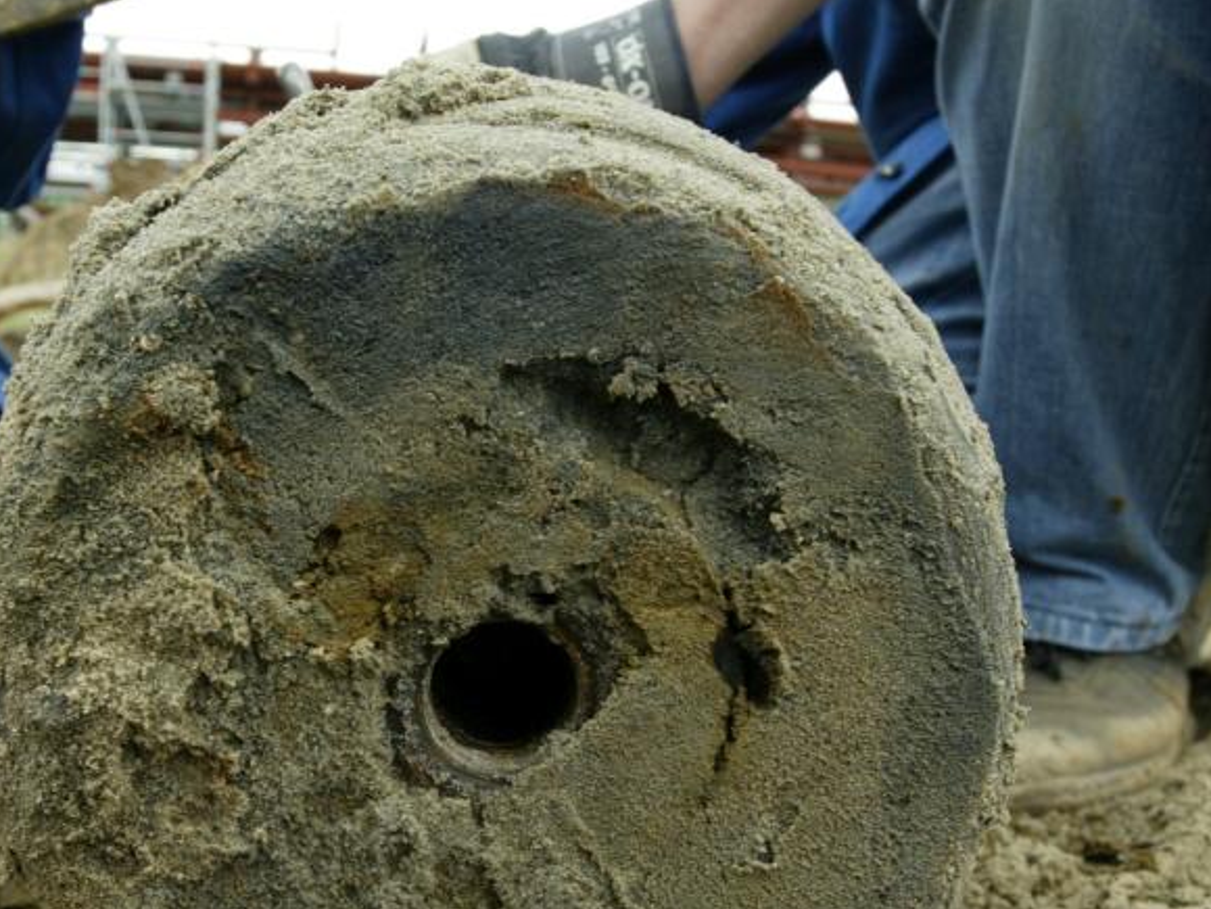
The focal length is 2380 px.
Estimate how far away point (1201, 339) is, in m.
1.29
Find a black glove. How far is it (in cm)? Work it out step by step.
Position in the image: (608, 57)
Endpoints: (475, 42), (687, 63)
Span in pixels = √((687 − 475)² + (63 − 42)²) = 213 px
Actual span ≈ 11.1 cm
Distance from the camera = focal length × actual span / span in pixels = 2380 × 11.1 / 213 = 124.0 cm
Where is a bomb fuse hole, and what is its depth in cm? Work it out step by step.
Position in the image: (504, 686)
Endpoints: (431, 692), (577, 680)
Span in pixels = √((577 − 431)² + (692 − 680)²) = 146 px
Actual span ≈ 5.8 cm
Distance from the camera = focal length × actual span / span in pixels = 2380 × 5.8 / 146 = 94.5 cm
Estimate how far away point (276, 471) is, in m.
0.88
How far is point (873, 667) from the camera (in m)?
0.90
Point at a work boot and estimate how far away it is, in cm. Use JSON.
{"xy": [1128, 692], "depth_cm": 134.5}
